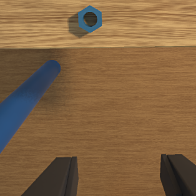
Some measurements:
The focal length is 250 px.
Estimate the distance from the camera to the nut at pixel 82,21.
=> Looks like 34.1 centimeters.
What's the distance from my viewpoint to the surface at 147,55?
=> Maybe 128.1 centimeters.
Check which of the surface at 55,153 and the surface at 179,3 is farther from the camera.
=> I think the surface at 55,153.
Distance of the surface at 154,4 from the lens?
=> Somewhere near 34.5 centimeters.
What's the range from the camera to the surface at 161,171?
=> Depth: 11.0 centimeters.
